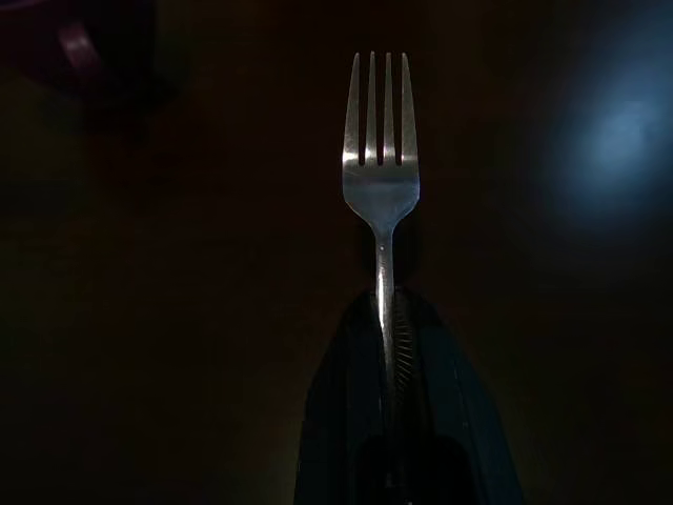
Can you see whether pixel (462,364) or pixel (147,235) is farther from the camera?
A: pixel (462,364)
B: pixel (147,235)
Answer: B
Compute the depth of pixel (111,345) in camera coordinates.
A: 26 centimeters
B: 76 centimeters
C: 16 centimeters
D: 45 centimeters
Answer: C
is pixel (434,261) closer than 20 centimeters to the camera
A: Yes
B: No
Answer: A
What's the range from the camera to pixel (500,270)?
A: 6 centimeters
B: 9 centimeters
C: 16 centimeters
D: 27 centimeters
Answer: C
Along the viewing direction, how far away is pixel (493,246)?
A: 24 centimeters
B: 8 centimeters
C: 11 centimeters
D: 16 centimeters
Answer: D
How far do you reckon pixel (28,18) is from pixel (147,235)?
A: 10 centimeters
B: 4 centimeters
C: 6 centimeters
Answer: A
